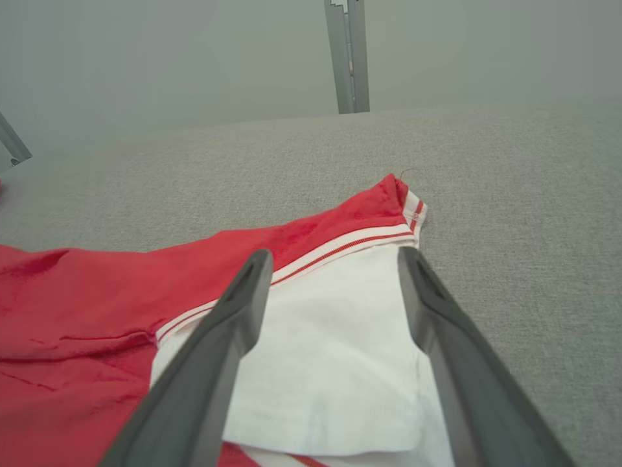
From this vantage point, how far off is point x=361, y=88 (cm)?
71.9 cm
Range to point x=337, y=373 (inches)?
6.0 in
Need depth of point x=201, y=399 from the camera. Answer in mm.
63 mm
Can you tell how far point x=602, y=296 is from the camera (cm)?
17.2 cm
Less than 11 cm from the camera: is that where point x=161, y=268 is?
no
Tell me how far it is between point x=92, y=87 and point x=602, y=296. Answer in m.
1.049 m
